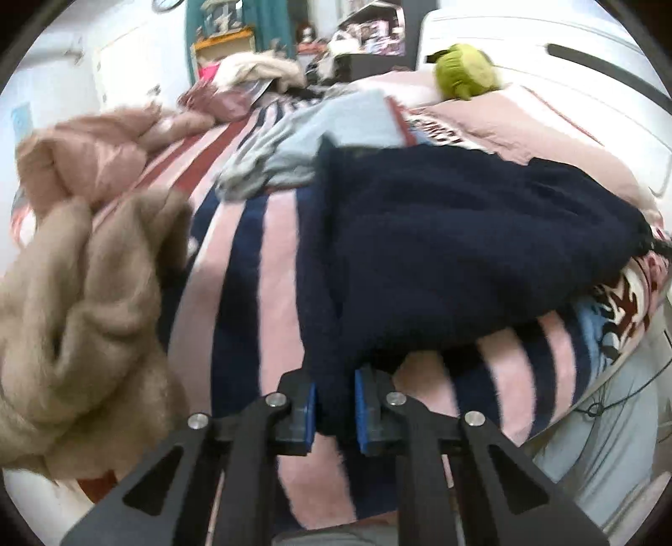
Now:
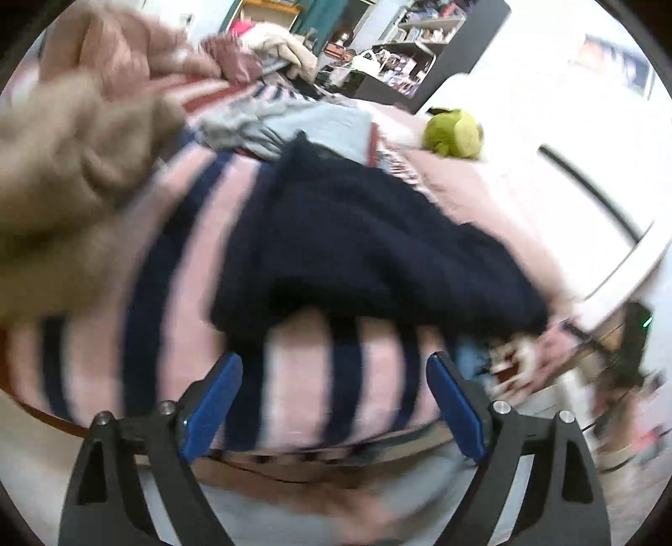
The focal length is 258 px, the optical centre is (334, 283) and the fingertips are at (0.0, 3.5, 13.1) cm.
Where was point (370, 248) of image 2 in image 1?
[460, 255]
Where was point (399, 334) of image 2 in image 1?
[520, 339]
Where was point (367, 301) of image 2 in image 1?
[479, 324]
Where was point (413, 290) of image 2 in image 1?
[524, 283]
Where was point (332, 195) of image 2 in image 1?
[389, 201]
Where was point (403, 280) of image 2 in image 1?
[510, 277]
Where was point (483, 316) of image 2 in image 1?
[595, 273]
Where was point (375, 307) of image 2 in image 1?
[490, 325]
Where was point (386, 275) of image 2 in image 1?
[490, 280]
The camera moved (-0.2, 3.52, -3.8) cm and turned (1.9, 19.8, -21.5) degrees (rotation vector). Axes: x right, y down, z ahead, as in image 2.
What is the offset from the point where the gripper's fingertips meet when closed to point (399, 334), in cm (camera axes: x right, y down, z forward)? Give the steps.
Match in image 1: (520, 339)
Lens distortion: too large to triangulate
Depth: about 21.6 cm
Right of the camera: about 5.6 cm
Down from the camera: about 4.4 cm
Offset = (right, down, depth) - fingertips = (5.6, 4.4, 21.6) - (0.0, 3.5, 13.1) = (5.6, 0.9, 8.5) cm
Between the fingers? no
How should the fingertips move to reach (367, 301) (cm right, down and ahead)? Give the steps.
Match in image 1: (479, 324)
Lens distortion: too large to triangulate
Depth: about 18.8 cm
Right of the camera = (x - centre x) * depth / focal length = (367 - 334) * 18.8 / 258 = 2.4 cm
Down from the camera = (y - centre y) * depth / focal length = (301 - 283) * 18.8 / 258 = 1.3 cm
Offset = (right, down, depth) - fingertips = (2.4, 1.3, 18.8) - (0.0, 3.5, 13.1) = (2.4, -2.2, 5.7) cm
Between the fingers? no
